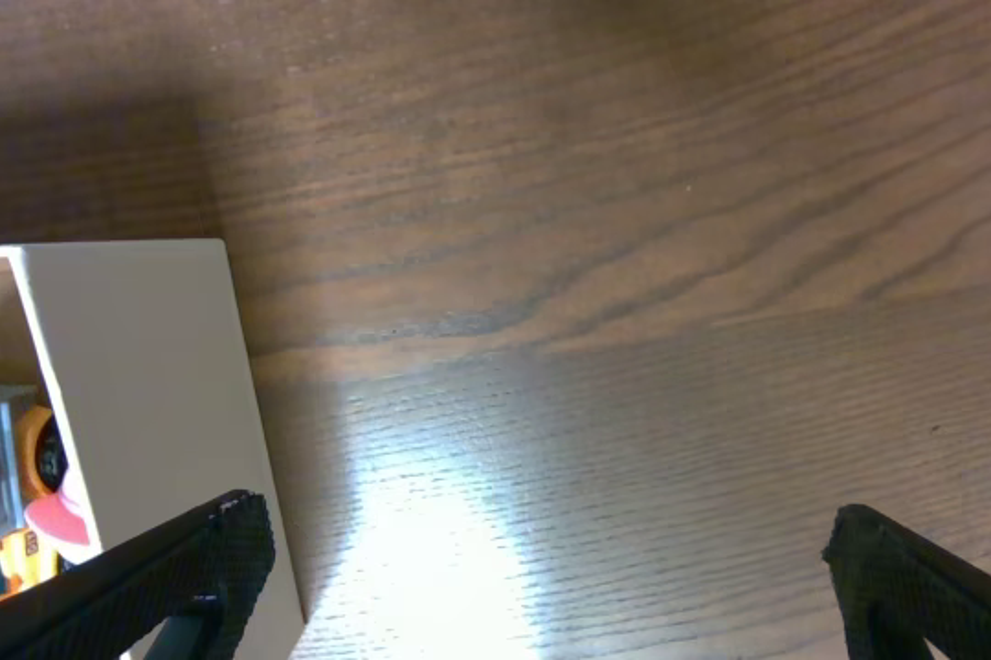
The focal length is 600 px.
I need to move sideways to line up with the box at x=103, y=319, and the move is 5.2 inches left.
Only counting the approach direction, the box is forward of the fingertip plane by 3.5 inches.
